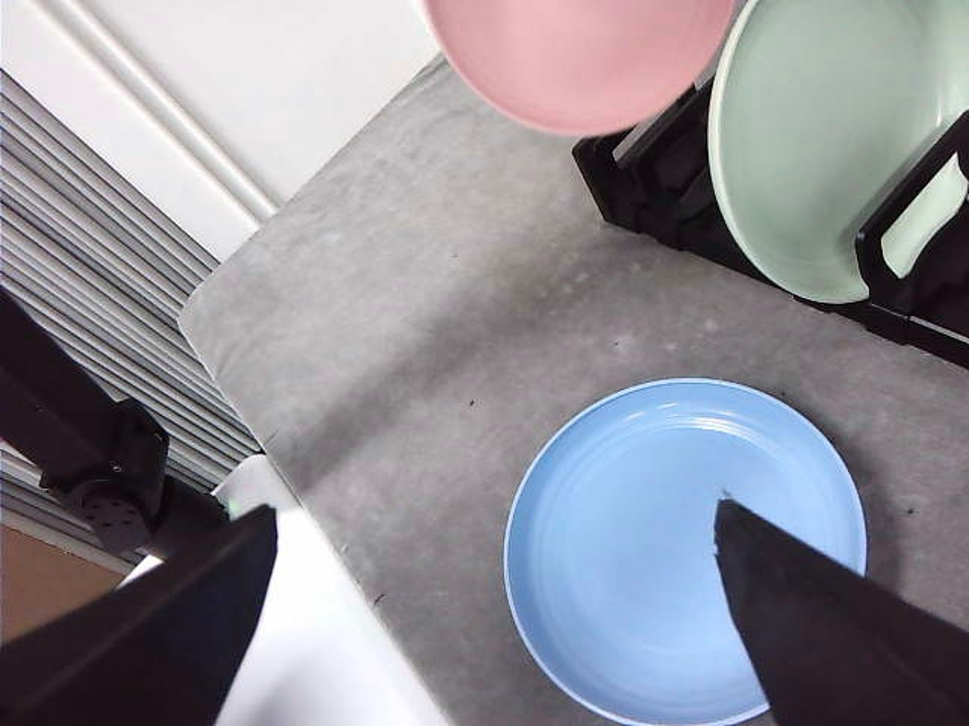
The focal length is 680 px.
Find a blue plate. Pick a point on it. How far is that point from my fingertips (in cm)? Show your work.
Where the fingertips would meet: pixel (502, 524), depth: about 12.3 cm
Blue plate: pixel (682, 546), depth: about 38.9 cm
Forward = object depth - fingertip depth = 38.9 - 12.3 = 26.6 cm
Right of the fingertips: about 10.4 cm
Down from the fingertips: about 7.6 cm
Total distance = sqrt(forward^2 + right^2 + down^2) = sqrt(26.6^2 + 10.4^2 + 7.6^2) = 29.6 cm
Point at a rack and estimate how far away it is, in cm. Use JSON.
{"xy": [651, 168], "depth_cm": 50.8}
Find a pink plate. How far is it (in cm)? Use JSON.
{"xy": [583, 52], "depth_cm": 38.5}
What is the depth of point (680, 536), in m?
0.393
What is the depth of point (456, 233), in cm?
67.6
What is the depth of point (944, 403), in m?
0.376
